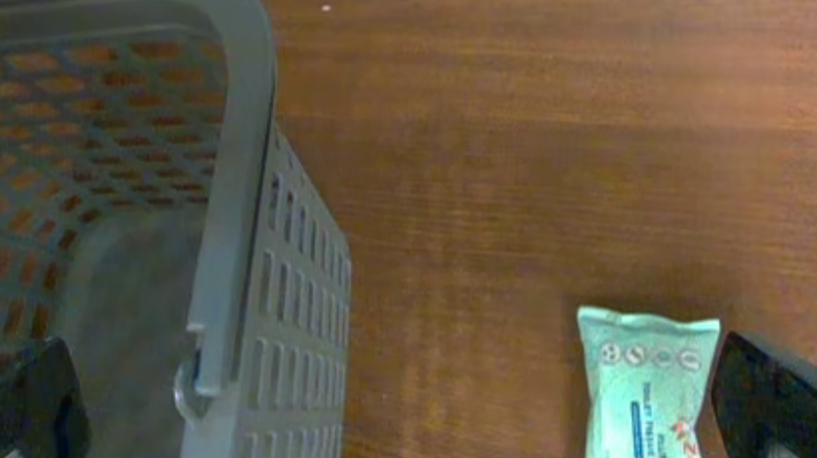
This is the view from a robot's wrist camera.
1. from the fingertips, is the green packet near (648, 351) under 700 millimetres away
Yes
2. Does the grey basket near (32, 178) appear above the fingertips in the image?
Yes
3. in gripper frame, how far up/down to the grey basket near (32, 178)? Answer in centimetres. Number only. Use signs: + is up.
-15.2
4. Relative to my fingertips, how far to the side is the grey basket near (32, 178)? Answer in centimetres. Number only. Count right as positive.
-26.3
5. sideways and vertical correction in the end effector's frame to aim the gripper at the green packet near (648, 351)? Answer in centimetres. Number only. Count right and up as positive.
15.2, -21.8
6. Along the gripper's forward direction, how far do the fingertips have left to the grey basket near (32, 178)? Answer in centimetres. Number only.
32.9
